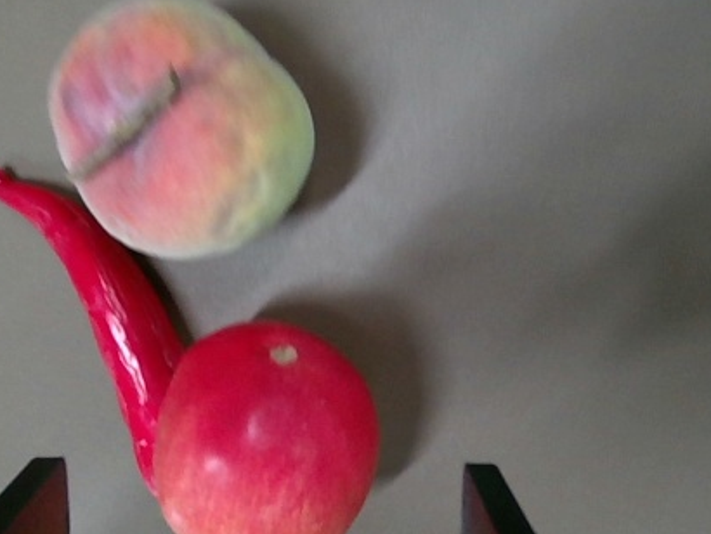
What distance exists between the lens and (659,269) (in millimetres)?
222

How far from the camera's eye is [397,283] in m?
0.246

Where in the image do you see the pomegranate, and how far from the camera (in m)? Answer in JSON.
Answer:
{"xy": [266, 448], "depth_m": 0.196}

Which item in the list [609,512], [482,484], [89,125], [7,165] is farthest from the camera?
[7,165]

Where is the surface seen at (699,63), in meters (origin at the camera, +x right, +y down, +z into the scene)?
(0.104, -0.062, 0.206)

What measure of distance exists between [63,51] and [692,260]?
0.797 feet

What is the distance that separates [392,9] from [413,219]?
0.072 m

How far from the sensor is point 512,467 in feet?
0.822

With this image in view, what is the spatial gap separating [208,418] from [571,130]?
0.145m

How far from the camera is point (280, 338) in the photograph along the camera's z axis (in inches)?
8.54

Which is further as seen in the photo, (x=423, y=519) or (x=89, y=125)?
(x=423, y=519)

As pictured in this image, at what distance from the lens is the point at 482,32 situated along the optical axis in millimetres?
219

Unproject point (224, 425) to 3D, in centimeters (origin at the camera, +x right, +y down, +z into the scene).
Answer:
(-3.9, 4.6, 19.7)

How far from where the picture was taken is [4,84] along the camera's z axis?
268mm

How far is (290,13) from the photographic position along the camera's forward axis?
233 mm

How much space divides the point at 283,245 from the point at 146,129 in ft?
0.269

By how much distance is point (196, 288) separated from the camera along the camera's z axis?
10.48 inches

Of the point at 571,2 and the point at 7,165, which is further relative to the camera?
the point at 7,165
